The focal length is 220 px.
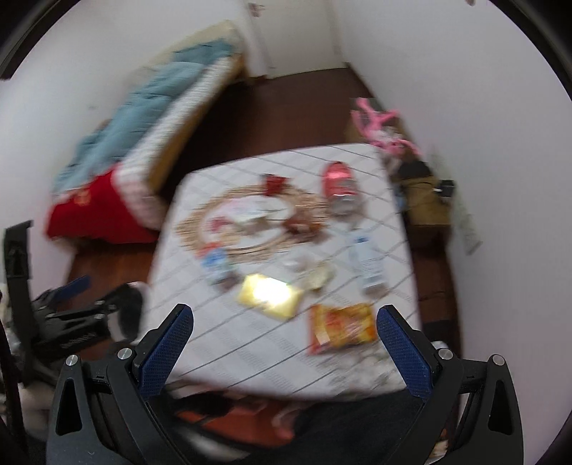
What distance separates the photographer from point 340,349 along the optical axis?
0.314m

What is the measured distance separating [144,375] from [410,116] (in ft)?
3.853

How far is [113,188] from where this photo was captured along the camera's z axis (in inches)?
29.82

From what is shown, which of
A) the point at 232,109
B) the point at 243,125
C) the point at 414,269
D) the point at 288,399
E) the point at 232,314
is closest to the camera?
the point at 288,399

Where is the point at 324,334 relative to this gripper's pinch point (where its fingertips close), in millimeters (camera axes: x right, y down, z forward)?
(61, 106, 189)

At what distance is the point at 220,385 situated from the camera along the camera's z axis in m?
0.332

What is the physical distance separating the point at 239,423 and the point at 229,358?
0.539 m

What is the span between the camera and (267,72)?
6.639 feet

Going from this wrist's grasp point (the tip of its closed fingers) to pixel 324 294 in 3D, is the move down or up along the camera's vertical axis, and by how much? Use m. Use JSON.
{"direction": "down", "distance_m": 0.051}

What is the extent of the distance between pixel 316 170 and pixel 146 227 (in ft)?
2.864

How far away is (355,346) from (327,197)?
0.269 metres

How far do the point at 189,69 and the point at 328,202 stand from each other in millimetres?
1797

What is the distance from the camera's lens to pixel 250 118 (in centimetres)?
160.8

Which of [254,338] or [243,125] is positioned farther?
[243,125]

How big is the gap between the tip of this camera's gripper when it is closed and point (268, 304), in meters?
0.251

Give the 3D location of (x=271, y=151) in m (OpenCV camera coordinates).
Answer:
(-0.082, -0.572, 1.297)

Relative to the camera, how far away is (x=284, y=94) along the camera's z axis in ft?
5.717

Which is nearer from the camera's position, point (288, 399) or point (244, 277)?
point (288, 399)

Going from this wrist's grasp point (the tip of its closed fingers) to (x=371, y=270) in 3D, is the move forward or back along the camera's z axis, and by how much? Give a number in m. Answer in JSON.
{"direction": "forward", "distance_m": 0.202}

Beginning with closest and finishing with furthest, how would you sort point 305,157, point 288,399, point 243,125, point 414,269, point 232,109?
point 288,399, point 305,157, point 414,269, point 243,125, point 232,109

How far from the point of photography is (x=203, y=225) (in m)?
0.513

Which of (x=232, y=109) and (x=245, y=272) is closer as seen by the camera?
(x=245, y=272)

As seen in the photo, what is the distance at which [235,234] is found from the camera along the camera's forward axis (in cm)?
47.6

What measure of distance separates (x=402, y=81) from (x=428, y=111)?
0.301m

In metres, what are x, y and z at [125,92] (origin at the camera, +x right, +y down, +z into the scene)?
(-2.017, -1.918, 1.741)

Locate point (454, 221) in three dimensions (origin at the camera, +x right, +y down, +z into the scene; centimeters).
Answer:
(58.9, -7.4, 59.4)

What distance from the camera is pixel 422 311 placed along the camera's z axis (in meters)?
0.664
